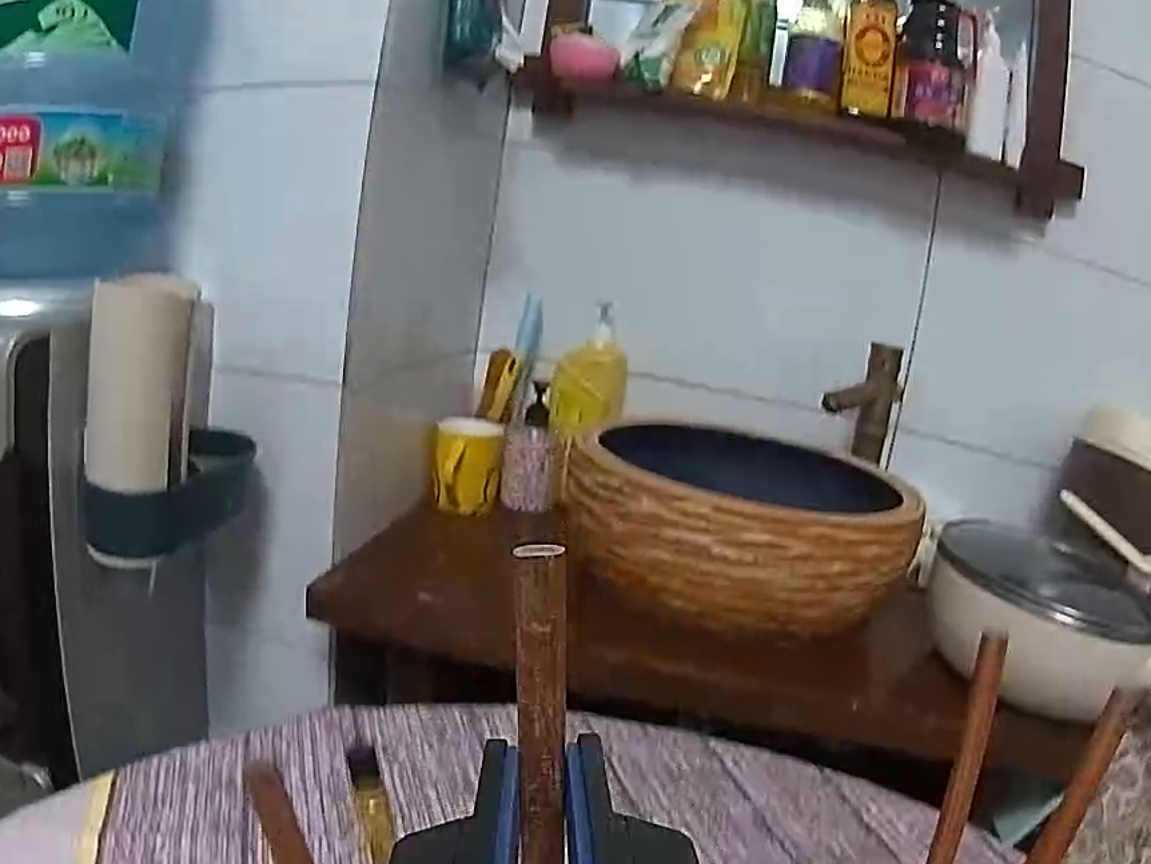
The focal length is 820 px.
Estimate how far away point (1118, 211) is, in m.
0.851
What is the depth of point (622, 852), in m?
0.091
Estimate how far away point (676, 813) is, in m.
0.507
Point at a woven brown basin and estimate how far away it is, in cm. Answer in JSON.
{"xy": [715, 528], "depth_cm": 69.1}
